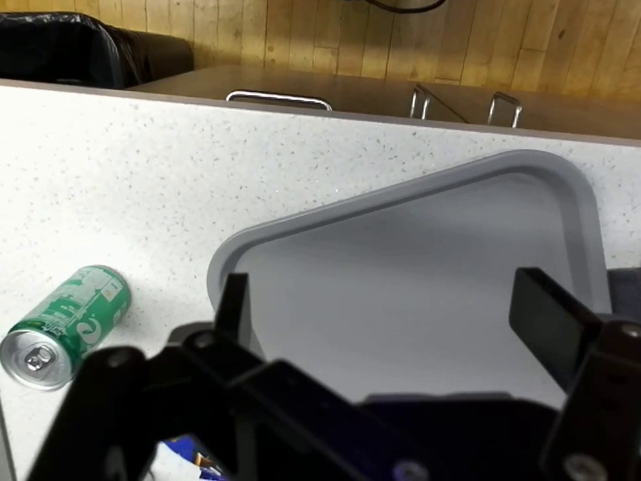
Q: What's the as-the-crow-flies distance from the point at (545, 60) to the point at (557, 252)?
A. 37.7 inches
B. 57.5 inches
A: A
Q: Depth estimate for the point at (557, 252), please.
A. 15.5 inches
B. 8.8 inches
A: A
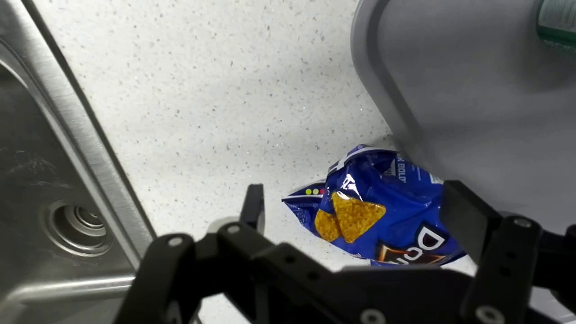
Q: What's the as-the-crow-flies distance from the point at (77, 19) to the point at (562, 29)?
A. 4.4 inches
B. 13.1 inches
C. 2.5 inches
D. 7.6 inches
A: B
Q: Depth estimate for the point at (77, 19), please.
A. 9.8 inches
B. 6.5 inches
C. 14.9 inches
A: A
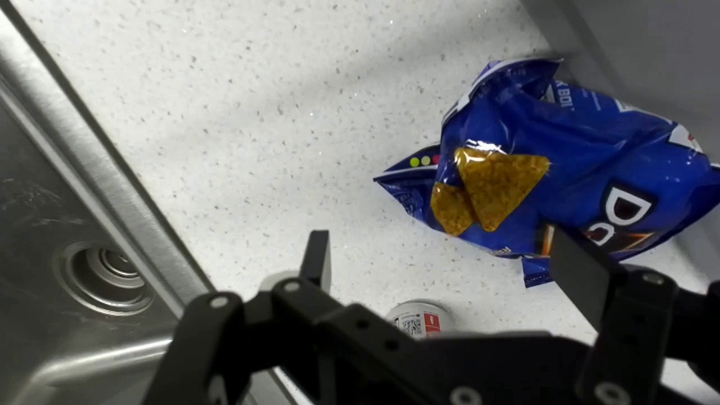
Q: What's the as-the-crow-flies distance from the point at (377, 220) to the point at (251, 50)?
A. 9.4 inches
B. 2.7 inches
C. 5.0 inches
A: C
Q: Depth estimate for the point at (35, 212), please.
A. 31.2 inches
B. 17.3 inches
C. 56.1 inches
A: B
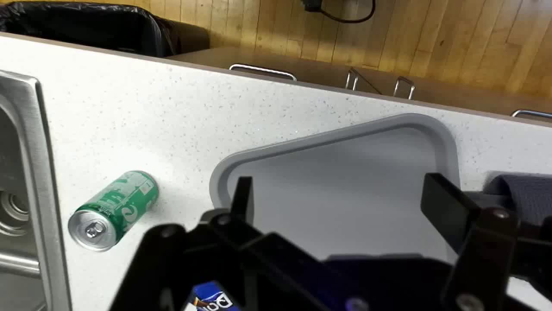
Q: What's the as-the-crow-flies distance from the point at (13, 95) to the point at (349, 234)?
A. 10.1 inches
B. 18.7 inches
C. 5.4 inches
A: B
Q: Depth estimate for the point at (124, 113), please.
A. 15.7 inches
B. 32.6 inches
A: A
